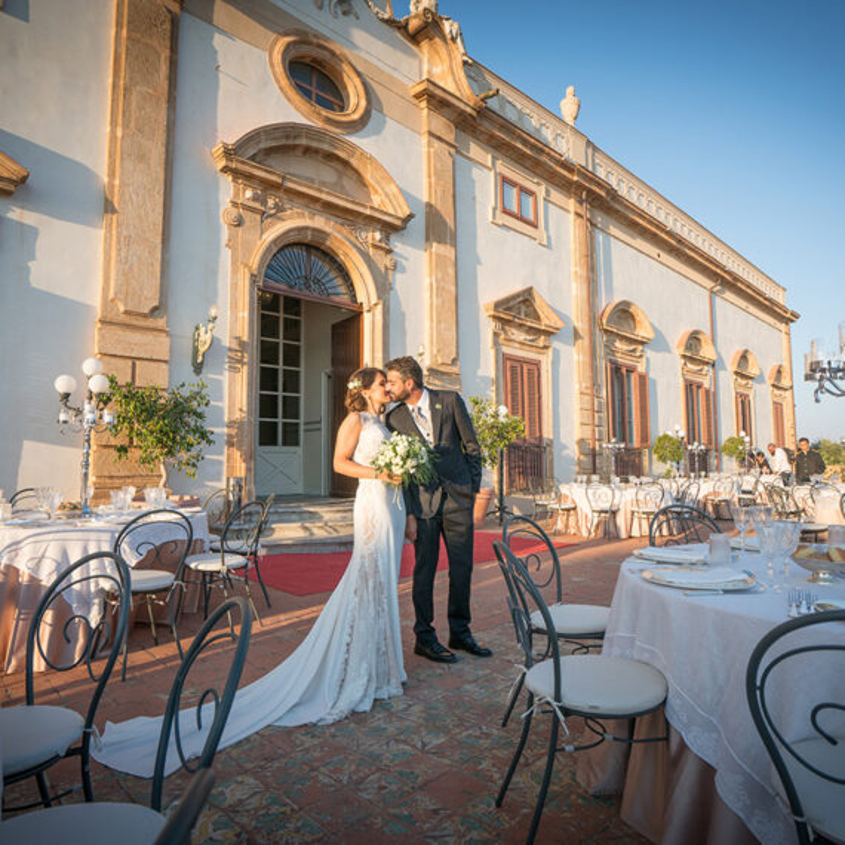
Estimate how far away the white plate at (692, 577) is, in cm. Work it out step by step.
Edges: (643, 579), (755, 579)
True size: about 34.5 cm
Apparent size = 755 - 643 = 112 px
Focal length: about 590 px
Distance from the camera = focal length * true size / apparent size = 590 * 34.5 / 112 = 181.7 cm
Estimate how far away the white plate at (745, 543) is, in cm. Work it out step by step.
Edges: (730, 543), (758, 544)
True size: about 11.7 cm
Apparent size = sqrt((758 - 730)^2 + (544 - 543)^2) = 28 px
Distance from the camera = focal length * true size / apparent size = 590 * 11.7 / 28 = 246.5 cm
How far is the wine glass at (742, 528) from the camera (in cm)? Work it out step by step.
Edges: (735, 504), (744, 550)
True size: about 17.4 cm
Apparent size = sqrt((744 - 735)^2 + (550 - 504)^2) = 47 px
Distance from the camera = focal length * true size / apparent size = 590 * 17.4 / 47 = 218.4 cm
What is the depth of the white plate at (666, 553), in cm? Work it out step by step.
Edges: (633, 555), (708, 553)
True size: about 28.7 cm
Apparent size = sqrt((708 - 633)^2 + (555 - 553)^2) = 75 px
Distance from the camera = focal length * true size / apparent size = 590 * 28.7 / 75 = 225.8 cm
